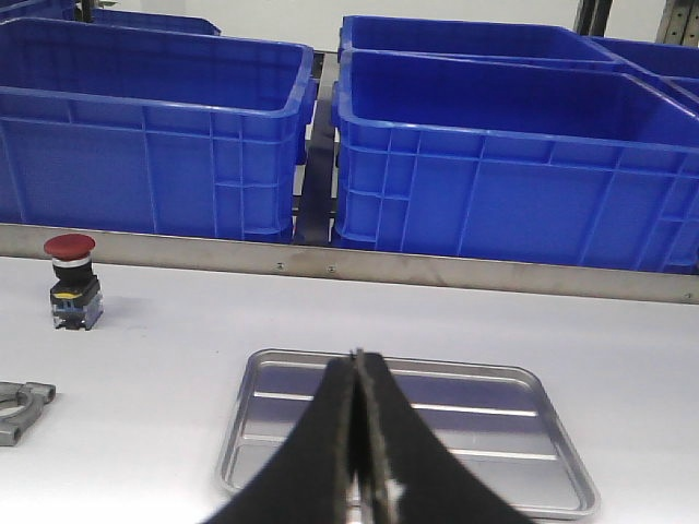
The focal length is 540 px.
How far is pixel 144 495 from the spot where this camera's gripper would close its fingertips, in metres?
0.26

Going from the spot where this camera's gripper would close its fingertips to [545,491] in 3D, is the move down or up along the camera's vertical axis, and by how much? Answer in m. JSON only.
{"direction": "down", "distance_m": 0.122}

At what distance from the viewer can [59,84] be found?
79.9cm

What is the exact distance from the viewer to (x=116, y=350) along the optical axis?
0.45 meters

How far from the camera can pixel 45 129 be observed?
0.53 m

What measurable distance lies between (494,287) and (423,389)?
21.5 centimetres

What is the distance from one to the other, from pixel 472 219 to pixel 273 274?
0.22 metres

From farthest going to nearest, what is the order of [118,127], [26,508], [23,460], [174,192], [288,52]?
[288,52], [174,192], [118,127], [23,460], [26,508]

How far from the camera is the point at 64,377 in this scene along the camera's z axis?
0.41m

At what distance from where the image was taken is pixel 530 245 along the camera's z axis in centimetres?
59.0

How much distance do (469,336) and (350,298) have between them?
126 millimetres

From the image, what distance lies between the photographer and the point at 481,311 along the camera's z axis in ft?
1.82

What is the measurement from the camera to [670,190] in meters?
0.55

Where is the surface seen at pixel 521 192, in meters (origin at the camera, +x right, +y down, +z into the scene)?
(0.180, -0.058, 0.554)

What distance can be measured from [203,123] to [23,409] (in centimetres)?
28.8

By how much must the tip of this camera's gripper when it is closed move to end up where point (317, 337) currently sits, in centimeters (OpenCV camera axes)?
(-2.9, 4.8, 37.2)

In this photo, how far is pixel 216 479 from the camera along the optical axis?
33.3 centimetres

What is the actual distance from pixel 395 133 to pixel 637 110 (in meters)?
0.42

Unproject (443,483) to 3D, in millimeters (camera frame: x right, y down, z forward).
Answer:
(12, 30, 69)

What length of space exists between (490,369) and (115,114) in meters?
0.42

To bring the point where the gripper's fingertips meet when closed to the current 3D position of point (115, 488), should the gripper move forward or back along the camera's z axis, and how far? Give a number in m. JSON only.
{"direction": "forward", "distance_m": 0.207}

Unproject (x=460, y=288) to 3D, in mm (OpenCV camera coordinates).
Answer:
(127, 44, 599)

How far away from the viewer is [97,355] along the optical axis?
1.440ft

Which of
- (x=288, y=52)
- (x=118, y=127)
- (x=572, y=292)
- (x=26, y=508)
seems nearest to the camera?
(x=26, y=508)

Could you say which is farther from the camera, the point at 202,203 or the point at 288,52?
the point at 288,52

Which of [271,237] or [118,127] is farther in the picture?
[271,237]

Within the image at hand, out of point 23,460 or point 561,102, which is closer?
point 23,460
